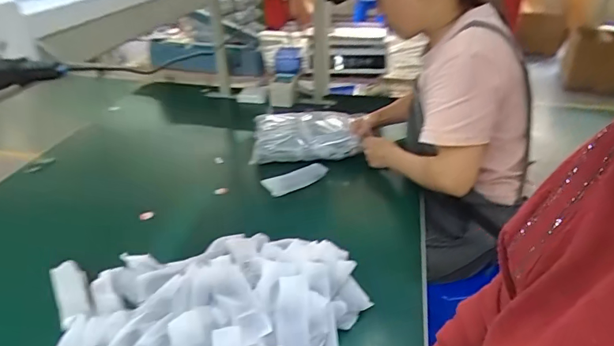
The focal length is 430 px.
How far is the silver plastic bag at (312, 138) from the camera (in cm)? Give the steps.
Endpoints: (252, 146), (359, 140)
Physical span ≈ 29.3 cm
Span in pixels = √((359 − 252)² + (146 − 140)²) = 107 px
Depth = focal length × physical span ÷ span in pixels = 430 × 29.3 ÷ 107 = 117.7 cm
